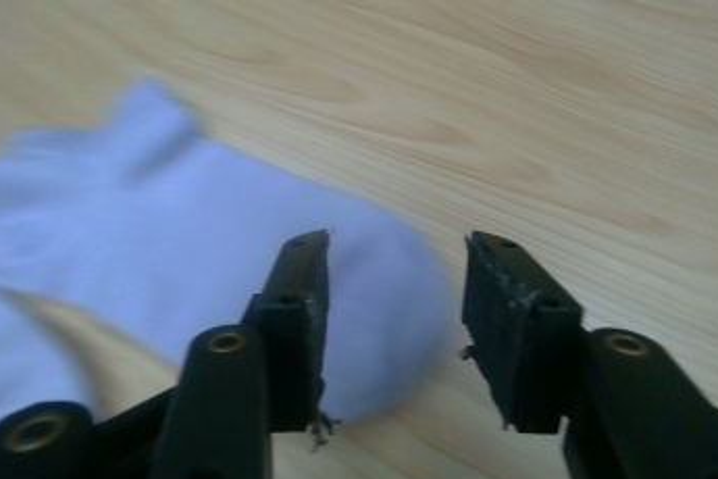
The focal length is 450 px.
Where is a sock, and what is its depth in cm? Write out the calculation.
Location: (125, 219)
Endpoints: (159, 351), (240, 153)
Apparent size = √((240 - 159)² + (351 - 153)²) = 214 px
Actual size ≈ 8.4 cm
Depth = focal length · actual size / apparent size = 450 · 8.4 / 214 = 17.7 cm
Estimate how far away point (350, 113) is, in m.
0.195
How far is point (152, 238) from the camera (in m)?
0.173
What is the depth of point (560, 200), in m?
0.178
